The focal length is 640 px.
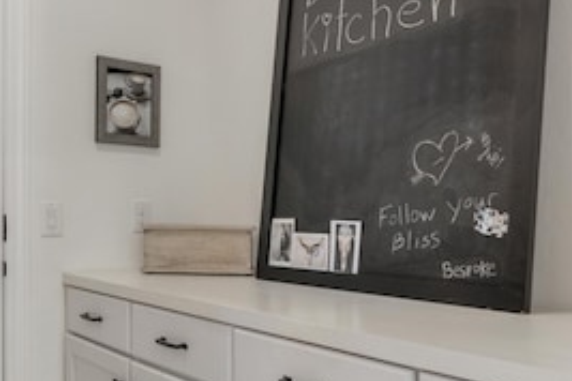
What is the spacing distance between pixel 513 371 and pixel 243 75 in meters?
1.74

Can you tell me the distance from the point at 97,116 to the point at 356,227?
105 cm

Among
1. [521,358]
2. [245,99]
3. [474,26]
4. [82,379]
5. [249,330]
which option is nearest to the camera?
[521,358]

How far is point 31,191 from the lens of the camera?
210cm

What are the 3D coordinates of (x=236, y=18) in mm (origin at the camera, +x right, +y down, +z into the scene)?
(-204, -666, 2494)

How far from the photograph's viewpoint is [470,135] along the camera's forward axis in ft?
5.29

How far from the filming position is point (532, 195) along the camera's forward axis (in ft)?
4.84

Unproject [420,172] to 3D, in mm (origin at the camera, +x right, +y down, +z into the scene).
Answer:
(334, -44, 1706)

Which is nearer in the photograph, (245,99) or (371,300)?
(371,300)

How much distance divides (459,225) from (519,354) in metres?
0.62

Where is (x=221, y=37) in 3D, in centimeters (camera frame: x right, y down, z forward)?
(-27, -61, 256)

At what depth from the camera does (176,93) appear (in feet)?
8.24

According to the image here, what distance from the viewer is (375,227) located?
1.79 meters

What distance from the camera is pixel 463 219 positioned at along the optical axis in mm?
1591

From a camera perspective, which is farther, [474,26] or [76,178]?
[76,178]

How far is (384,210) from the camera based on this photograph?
178cm

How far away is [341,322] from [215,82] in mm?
1550

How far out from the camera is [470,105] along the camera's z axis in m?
1.62

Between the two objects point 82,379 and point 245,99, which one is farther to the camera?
point 245,99

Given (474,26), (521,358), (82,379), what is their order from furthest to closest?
(82,379), (474,26), (521,358)

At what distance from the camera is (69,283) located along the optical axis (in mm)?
2121

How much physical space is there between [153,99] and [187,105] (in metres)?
0.16

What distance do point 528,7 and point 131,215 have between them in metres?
1.47
